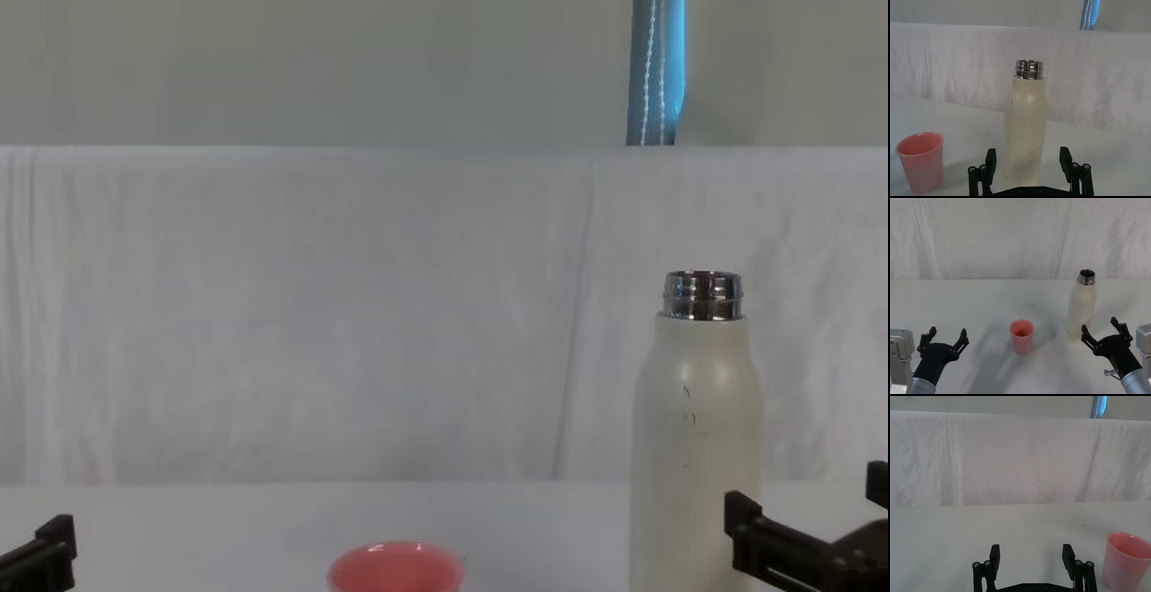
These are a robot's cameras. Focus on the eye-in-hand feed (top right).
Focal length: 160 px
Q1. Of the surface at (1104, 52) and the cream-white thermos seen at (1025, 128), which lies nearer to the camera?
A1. the cream-white thermos seen at (1025, 128)

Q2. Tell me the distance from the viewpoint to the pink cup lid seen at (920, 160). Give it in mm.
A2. 242 millimeters

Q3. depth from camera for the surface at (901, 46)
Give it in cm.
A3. 72.4 centimeters

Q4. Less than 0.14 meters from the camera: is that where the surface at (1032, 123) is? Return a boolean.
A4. false

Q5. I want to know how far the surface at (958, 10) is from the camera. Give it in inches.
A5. 35.5 inches

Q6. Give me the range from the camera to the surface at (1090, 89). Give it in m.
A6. 0.564 meters

